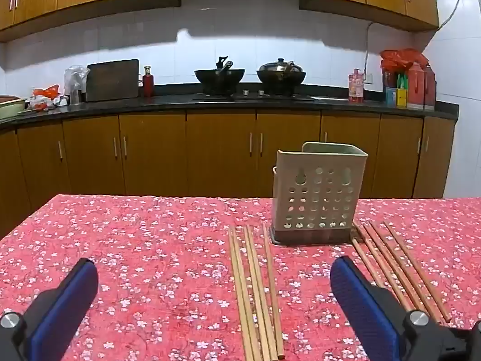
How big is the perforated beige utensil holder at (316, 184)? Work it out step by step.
True size ≈ 15.9 cm
Edge pixels: (317, 244), (321, 142)
Size in the image = √((321 − 317)² + (244 − 142)²) = 102 px
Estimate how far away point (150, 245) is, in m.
0.410
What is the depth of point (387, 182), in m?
1.623
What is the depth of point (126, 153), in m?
1.544
